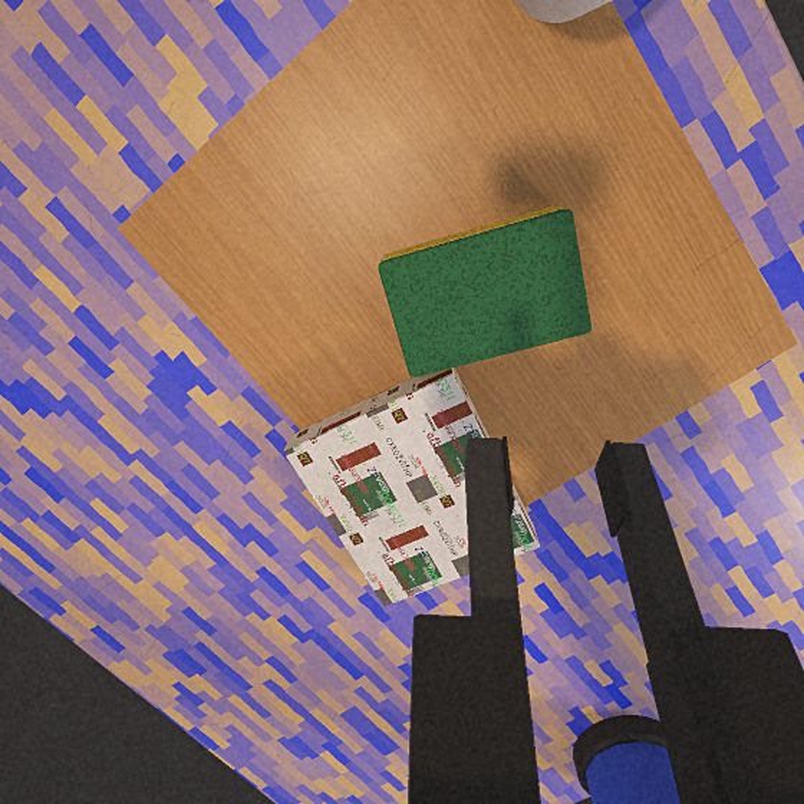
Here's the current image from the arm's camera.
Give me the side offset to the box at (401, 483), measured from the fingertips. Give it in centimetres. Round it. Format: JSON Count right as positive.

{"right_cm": -4}

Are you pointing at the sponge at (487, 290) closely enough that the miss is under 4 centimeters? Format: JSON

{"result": false}

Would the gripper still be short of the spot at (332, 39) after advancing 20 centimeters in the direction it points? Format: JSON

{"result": true}

